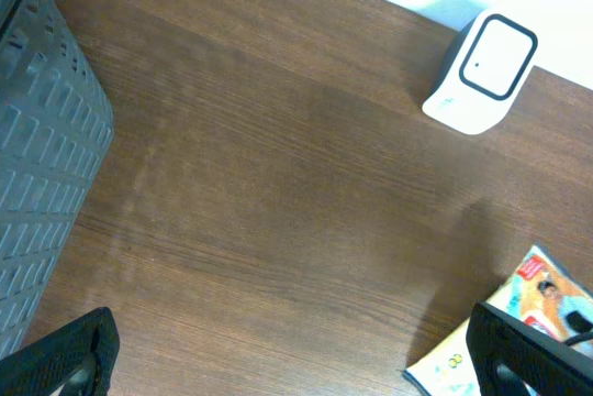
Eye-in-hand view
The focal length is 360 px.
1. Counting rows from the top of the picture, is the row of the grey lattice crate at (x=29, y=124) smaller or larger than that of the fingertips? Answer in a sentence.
The row number is smaller for the grey lattice crate at (x=29, y=124).
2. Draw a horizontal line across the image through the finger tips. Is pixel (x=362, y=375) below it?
Yes.
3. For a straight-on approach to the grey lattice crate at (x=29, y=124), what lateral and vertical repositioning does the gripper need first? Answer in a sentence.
Correction is 0.174 m to the left and 0.014 m up.
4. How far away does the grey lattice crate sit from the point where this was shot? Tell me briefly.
Roughly 0.231 m.
